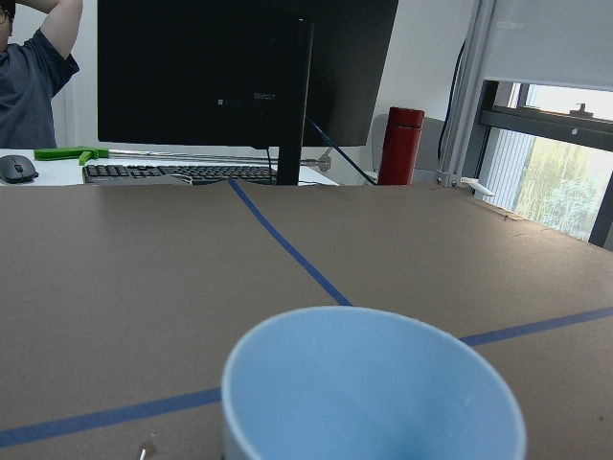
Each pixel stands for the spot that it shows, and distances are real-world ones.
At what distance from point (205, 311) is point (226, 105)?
485 mm

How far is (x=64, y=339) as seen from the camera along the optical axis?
0.26 metres

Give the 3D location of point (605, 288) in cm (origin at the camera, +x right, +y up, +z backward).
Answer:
(29.5, -6.0, -43.4)

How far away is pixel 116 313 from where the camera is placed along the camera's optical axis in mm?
295

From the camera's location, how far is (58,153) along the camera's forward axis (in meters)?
1.03

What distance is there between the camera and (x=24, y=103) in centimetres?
129.7

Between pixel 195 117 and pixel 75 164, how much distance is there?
473 mm

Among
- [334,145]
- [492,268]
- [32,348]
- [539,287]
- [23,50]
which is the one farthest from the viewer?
[23,50]

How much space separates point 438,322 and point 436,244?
179 millimetres

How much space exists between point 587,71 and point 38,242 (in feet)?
2.39

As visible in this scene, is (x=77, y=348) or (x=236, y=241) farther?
(x=236, y=241)

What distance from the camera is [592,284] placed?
443mm

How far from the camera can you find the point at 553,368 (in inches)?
11.65

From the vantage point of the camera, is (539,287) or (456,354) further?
(539,287)

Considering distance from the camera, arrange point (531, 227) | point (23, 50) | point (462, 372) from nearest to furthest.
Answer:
point (462, 372) < point (531, 227) < point (23, 50)

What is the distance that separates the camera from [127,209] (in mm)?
487

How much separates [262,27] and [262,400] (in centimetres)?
65.6

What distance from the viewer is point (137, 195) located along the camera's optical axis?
0.53 m

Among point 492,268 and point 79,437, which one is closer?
point 79,437

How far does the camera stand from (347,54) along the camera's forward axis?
2.666ft

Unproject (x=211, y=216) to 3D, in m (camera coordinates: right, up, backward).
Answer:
(-0.108, 0.014, -0.499)

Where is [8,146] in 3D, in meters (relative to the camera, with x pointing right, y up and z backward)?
(-0.843, 0.233, -1.243)

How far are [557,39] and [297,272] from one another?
58.7cm
